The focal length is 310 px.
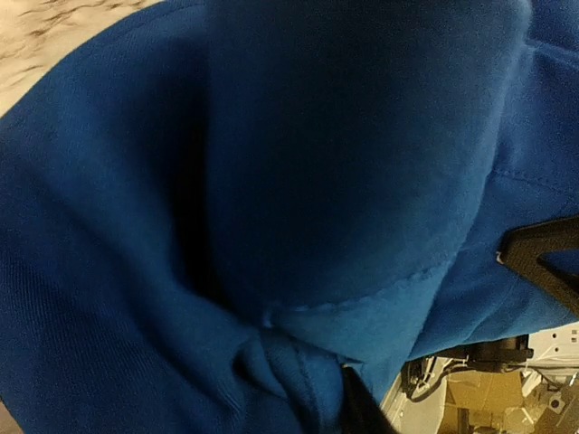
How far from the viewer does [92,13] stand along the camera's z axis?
7.2 centimetres

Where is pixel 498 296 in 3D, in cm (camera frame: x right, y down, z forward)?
(9.1, 3.3, 11.4)

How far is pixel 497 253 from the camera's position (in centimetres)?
10.5

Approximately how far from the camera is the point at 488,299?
0.114 meters

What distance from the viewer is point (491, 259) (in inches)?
4.23

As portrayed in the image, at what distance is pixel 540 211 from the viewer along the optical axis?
0.302ft

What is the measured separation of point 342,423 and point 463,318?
0.084 meters

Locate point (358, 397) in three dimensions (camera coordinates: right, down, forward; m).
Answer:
(0.016, 0.044, 0.067)

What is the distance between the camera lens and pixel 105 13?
0.250 ft

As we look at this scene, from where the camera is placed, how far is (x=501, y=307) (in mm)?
118

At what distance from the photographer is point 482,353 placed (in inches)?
12.06

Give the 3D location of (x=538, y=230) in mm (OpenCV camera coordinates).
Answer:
(96, 3, 94)

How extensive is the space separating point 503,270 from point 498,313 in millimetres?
25

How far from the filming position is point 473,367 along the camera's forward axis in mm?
312

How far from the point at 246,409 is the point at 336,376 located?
0.086 feet
